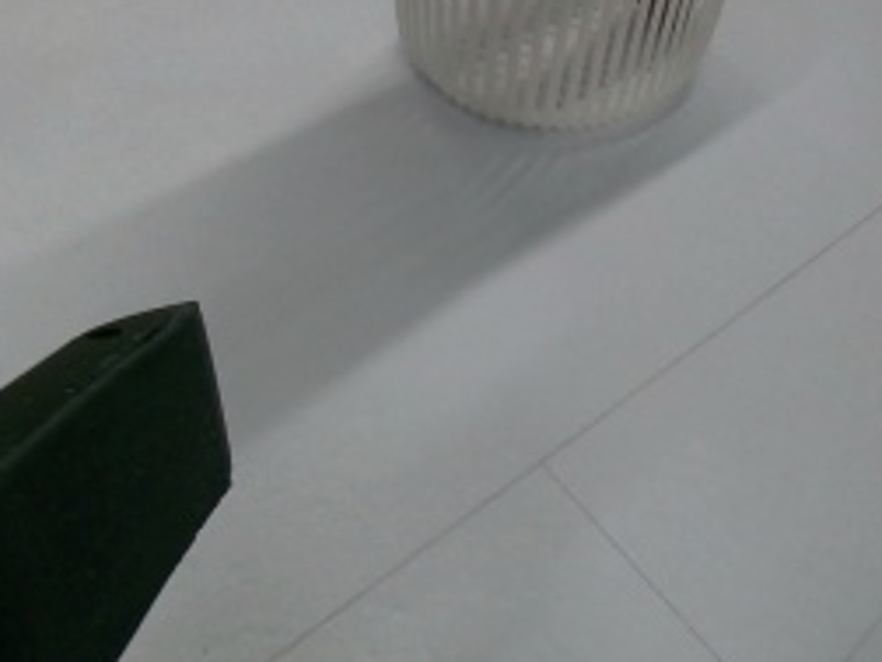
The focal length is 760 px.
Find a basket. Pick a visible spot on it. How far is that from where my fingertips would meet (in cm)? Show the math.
Where the fingertips would meet: at (586, 366), depth: about 10.8 cm
Basket: at (565, 47), depth: about 24.6 cm
Ahead = object depth - fingertip depth = 24.6 - 10.8 = 13.8 cm
Right of the fingertips: about -0.1 cm
Down from the fingertips: about -11.0 cm
Distance = sqrt(ahead^2 + right^2 + down^2) = sqrt(13.8^2 + (-0.1)^2 + (-11.0)^2) = 17.6 cm
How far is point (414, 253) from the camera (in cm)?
24.3
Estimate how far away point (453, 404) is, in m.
0.219
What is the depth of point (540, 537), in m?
0.204
